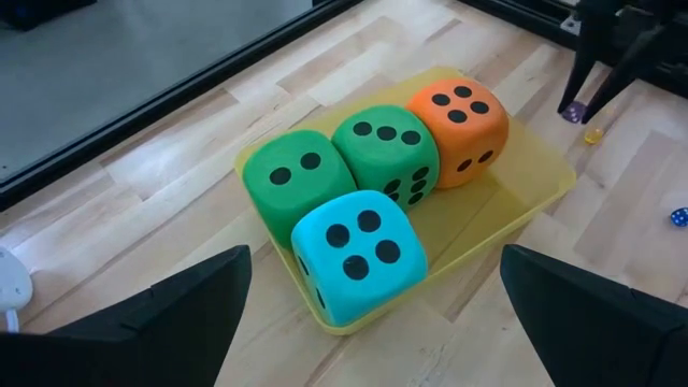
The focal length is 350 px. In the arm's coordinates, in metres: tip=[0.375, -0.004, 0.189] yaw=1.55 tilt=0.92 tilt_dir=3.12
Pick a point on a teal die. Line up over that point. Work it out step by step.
Teal die: pixel (355, 249)
Going straight down, the gripper lands at: (361, 356)
Offset right in the image: about -0.005 m
Offset up in the image: about 0.054 m
Image right, in the arm's axes = (cos(yaw), sin(yaw)) = (cos(1.55), sin(1.55)) = (0.021, 1.000)
Image up, in the arm's axes = (-sin(yaw), cos(yaw)) = (-1.000, 0.021)
Move = offset right * image right + offset up * image up = -0.005 * (0.021, 1.000) + 0.054 * (-1.000, 0.021) = (-0.054, -0.004) m
Goal = tip + move = (0.375, -0.004) + (-0.054, -0.004) = (0.321, -0.008) m
Length of the move = sqrt((-0.054)^2 + (-0.004)^2) = 0.054 m
Lined up to begin with (within 0.02 m)? 0.054 >= 0.02, so no
